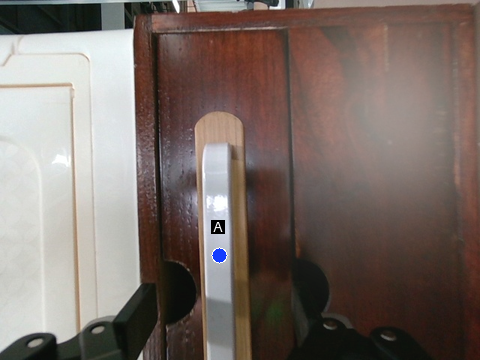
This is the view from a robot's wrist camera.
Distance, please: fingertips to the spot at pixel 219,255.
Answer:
About 0.022 m
